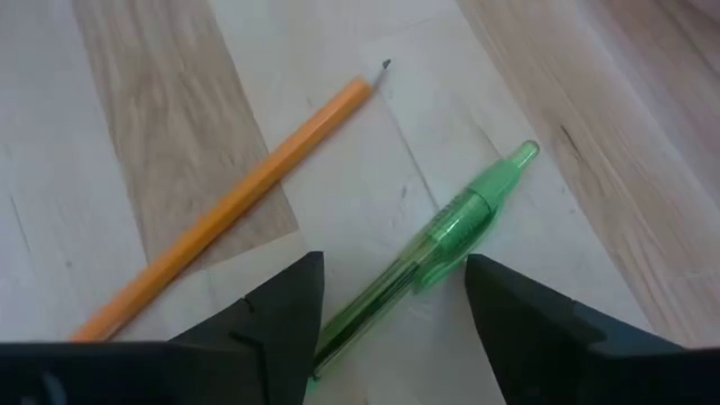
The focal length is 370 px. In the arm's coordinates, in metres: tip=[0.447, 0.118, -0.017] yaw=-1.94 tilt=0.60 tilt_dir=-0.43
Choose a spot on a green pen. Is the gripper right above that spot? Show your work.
Green pen: at (451, 230)
Where the gripper would land: (397, 266)
Offset right in the image ≈ 0.016 m
Offset up in the image ≈ 0.011 m
Image right, in the arm's axes = (cos(yaw), sin(yaw)) = (cos(-1.94), sin(-1.94)) = (-0.361, -0.933)
Image up, in the arm's axes = (-sin(yaw), cos(yaw)) = (0.933, -0.361)
Move = offset right × image right + offset up × image up = 0.016 × (-0.361, -0.933) + 0.011 × (0.933, -0.361) = (0.004, -0.019) m
New position = tip + move = (0.447, 0.118) + (0.004, -0.019) = (0.451, 0.099) m
Length of the move = √(0.004² + (-0.019)²) = 0.019 m
Lined up (within 0.02 m)? 0.019 < 0.02, so yes
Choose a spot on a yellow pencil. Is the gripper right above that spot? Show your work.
Yellow pencil: at (235, 197)
Where the gripper would land: (397, 266)
Offset right in the image ≈ -0.047 m
Offset up in the image ≈ 0.019 m
Image right, in the arm's axes = (cos(yaw), sin(yaw)) = (cos(-1.94), sin(-1.94)) = (-0.361, -0.933)
Image up, in the arm's axes = (-sin(yaw), cos(yaw)) = (0.933, -0.361)
Move = offset right × image right + offset up × image up = -0.047 × (-0.361, -0.933) + 0.019 × (0.933, -0.361) = (0.035, 0.037) m
New position = tip + move = (0.447, 0.118) + (0.035, 0.037) = (0.482, 0.155) m
Length of the move = √(0.035² + 0.037²) = 0.051 m
Lined up (within 0.02 m)? 0.051 ≥ 0.02, so no
